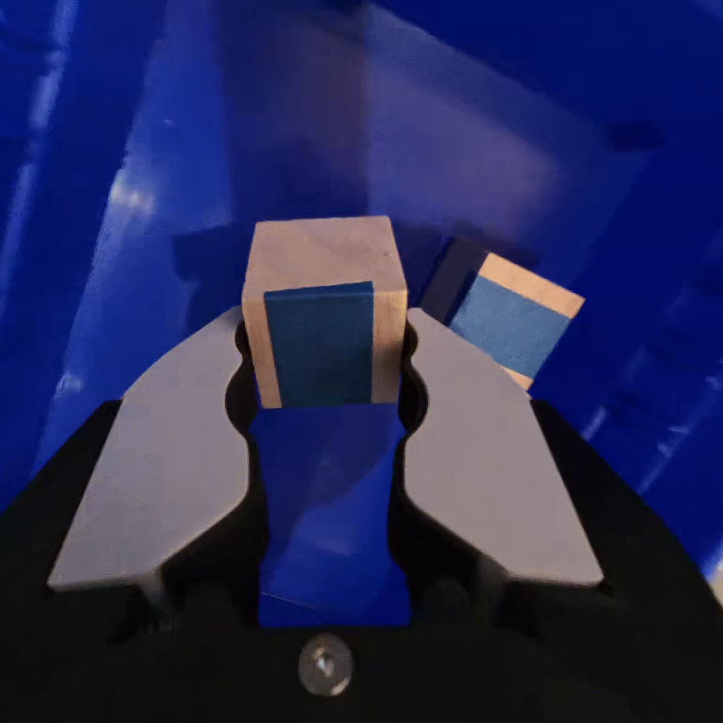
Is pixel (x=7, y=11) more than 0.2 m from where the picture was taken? No
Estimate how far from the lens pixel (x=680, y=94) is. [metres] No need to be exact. Roughly 0.14 m
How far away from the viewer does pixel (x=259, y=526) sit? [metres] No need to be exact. Roughly 0.08 m
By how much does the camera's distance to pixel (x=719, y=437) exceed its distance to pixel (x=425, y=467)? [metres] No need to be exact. Roughly 0.05 m
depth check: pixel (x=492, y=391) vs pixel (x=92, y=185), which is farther Pixel (x=92, y=185)
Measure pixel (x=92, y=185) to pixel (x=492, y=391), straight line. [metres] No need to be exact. Roughly 0.15 m
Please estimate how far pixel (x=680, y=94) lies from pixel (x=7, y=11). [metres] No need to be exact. Roughly 0.17 m
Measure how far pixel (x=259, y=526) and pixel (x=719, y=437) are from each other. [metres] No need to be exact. Roughly 0.13 m
